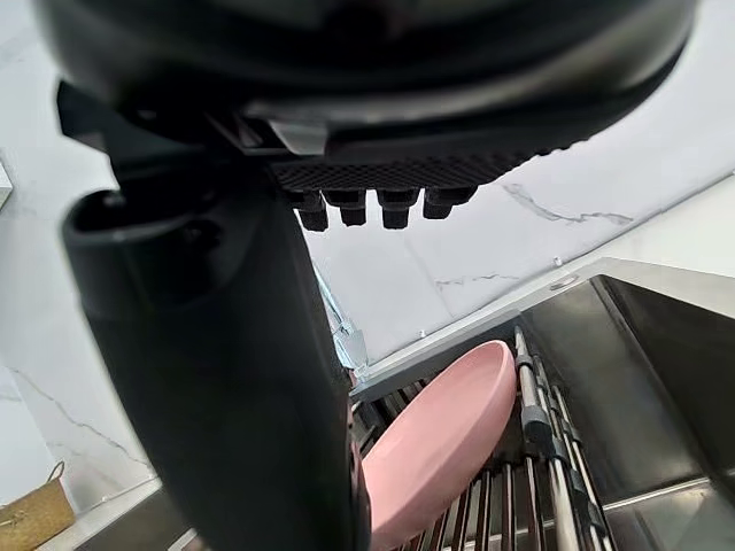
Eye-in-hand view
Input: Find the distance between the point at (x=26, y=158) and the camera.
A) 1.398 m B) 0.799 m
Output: B
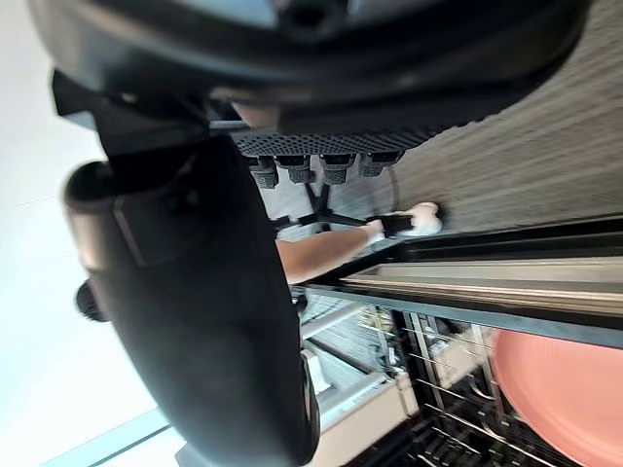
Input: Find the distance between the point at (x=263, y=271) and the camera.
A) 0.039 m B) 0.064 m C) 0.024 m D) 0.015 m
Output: B
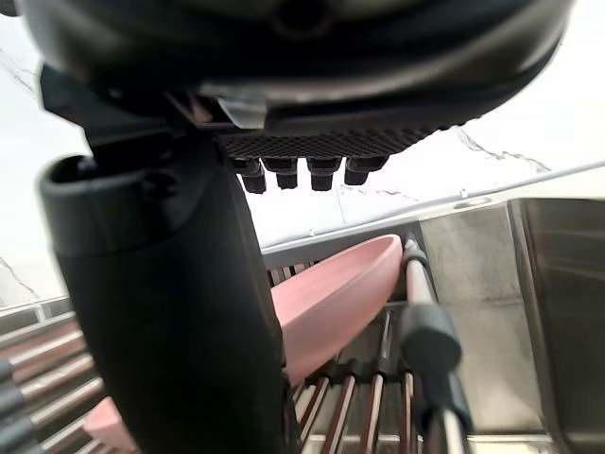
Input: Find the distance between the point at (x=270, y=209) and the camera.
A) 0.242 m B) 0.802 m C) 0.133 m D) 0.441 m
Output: D
